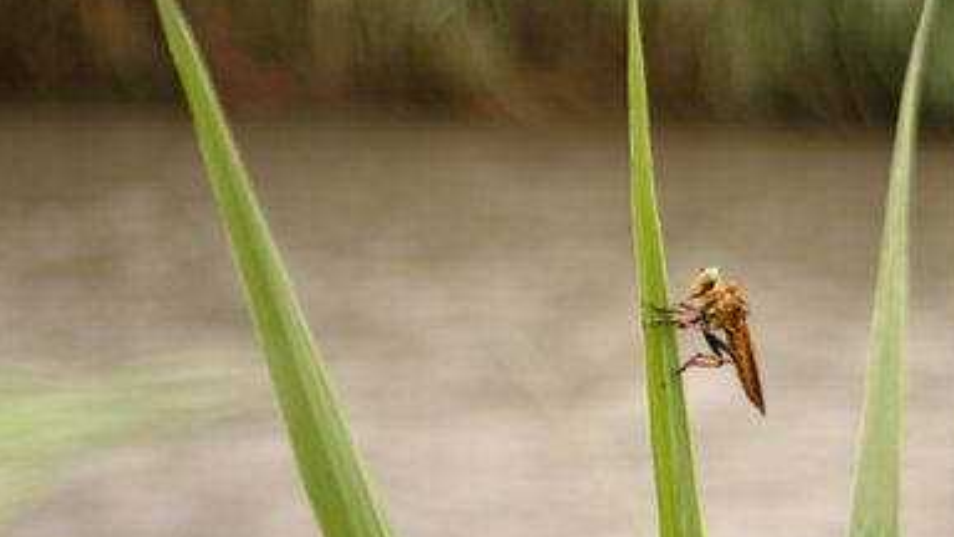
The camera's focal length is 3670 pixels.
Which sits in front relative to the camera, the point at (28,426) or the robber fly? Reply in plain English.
Looks like the point at (28,426).

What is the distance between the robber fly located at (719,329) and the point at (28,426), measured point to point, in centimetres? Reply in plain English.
roughly 30.0 centimeters

